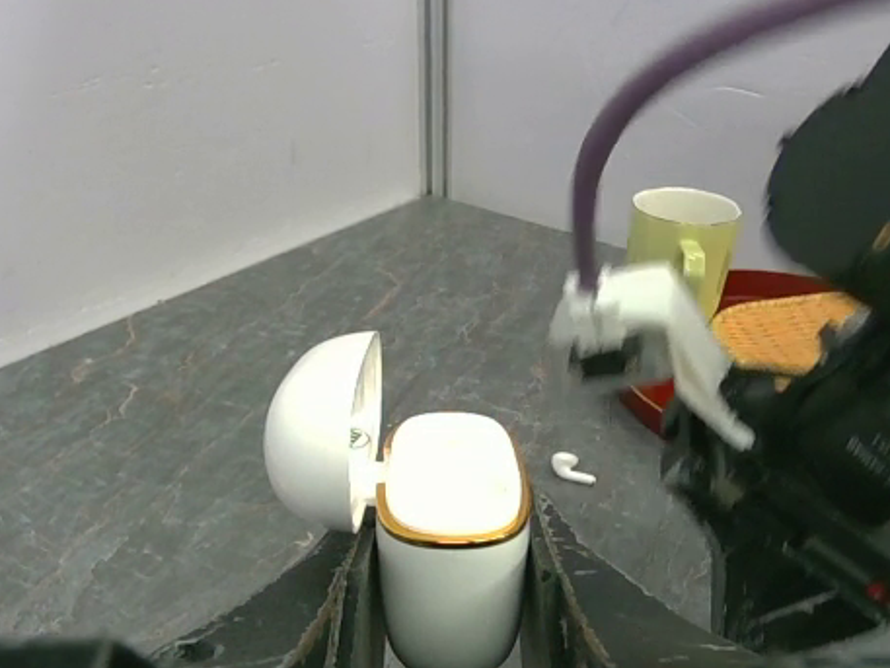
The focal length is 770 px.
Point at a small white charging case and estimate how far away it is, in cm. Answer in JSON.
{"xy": [448, 482], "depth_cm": 11.3}
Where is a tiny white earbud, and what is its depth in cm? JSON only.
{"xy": [561, 462], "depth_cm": 49.8}
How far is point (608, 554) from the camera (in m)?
0.443
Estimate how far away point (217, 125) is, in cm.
71.6
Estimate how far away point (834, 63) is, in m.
0.657
